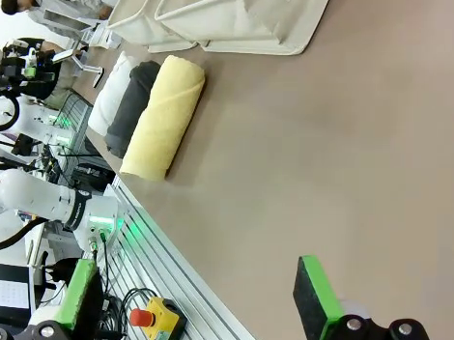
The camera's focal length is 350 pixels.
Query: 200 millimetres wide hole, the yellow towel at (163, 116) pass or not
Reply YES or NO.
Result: YES
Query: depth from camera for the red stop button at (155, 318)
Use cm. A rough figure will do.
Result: 66 centimetres
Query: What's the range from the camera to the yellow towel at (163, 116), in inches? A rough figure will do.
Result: 22 inches
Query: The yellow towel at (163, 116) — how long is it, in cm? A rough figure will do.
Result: 21 centimetres
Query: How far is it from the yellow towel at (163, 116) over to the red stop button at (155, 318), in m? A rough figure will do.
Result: 0.40 metres
